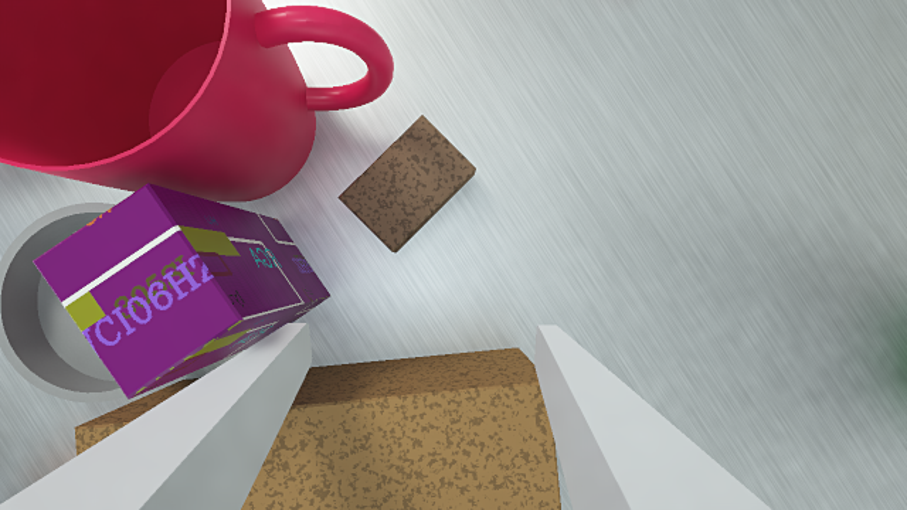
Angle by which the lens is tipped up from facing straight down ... 2°
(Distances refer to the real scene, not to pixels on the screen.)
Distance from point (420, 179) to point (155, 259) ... 10.9 cm
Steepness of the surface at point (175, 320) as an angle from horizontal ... 0°
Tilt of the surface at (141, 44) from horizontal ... 84°
